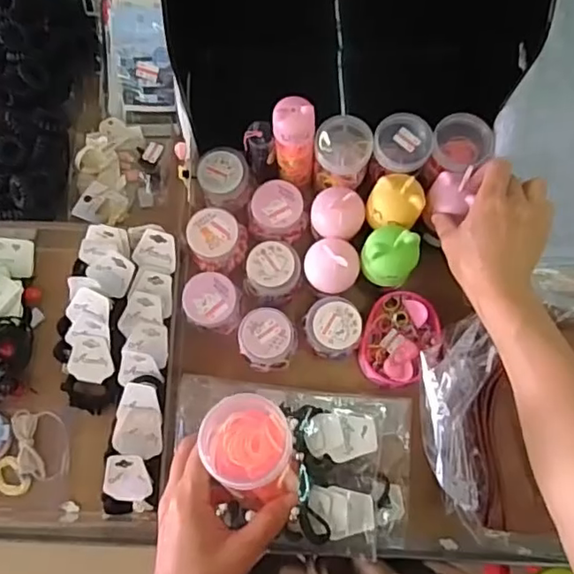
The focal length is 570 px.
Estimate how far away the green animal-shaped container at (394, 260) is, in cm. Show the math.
Edge pixels: (390, 224), (390, 287)
Physical size ≈ 6.0 cm
Apparent size = 287 − 224 = 63 px
Distance from the camera = focal length × physical size ÷ apparent size = 570 × 6.0 ÷ 63 = 54.3 cm
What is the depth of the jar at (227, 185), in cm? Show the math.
Edge pixels: (228, 147), (228, 211)
Physical size ≈ 6.8 cm
Apparent size = 211 − 147 = 64 px
Distance from the camera = focal length × physical size ÷ apparent size = 570 × 6.8 ÷ 64 = 60.6 cm
